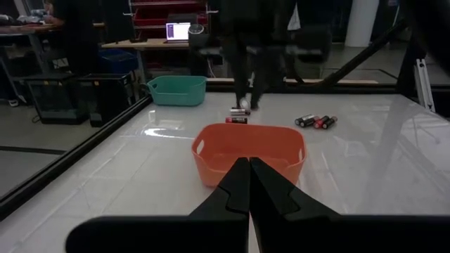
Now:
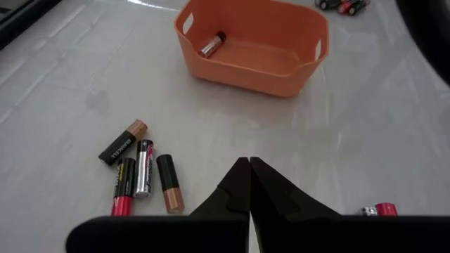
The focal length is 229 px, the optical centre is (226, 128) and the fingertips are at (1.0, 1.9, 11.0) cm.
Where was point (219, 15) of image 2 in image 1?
[224, 139]
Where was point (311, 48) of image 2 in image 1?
[295, 154]
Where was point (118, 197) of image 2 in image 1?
out of view
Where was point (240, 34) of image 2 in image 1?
[240, 150]
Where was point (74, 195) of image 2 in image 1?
out of view
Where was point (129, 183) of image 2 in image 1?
out of view
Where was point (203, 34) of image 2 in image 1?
[212, 153]
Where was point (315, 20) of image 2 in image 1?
[295, 136]
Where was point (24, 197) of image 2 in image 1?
out of view
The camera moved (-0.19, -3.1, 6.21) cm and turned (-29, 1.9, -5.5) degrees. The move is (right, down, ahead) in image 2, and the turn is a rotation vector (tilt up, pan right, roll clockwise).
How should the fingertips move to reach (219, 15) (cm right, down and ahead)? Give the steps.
In image 1: (224, 139)
Lens distortion: small
With the camera's turn undone = (224, 139) rotated by (29, -1.9, 5.5) degrees = (221, 15)
Parallax in x = 221 − 219 = 2 px, too small to triangulate
Estimated depth ≈ 27.9 cm
Right of the camera = (x − centre x) × depth ÷ focal length = (219 − 226) × 27.9 ÷ 229 = -0.9 cm
Down from the camera = (y − centre y) × depth ÷ focal length = (15 − 128) × 27.9 ÷ 229 = -13.8 cm
Offset = (right, down, depth) − fingertips = (-0.9, -13.8, 27.9) − (1.0, 1.9, 11.0) = (-1.9, -15.7, 16.9) cm
If I closed now, would that point be between the fingertips? no
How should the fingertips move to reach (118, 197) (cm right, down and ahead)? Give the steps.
In image 1: out of view, so can't triangulate
Estimated depth ≈ 17.2 cm
Right of the camera = (x − centre x) × depth ÷ focal length = (118 − 226) × 17.2 ÷ 229 = -8.1 cm
Down from the camera = (y − centre y) × depth ÷ focal length = (197 − 128) × 17.2 ÷ 229 = 5.2 cm
Offset = (right, down, depth) − fingertips = (-8.1, 5.2, 17.2) − (1.0, 1.9, 11.0) = (-9.1, 3.3, 6.2) cm
If I closed now, would that point be between the fingertips? no
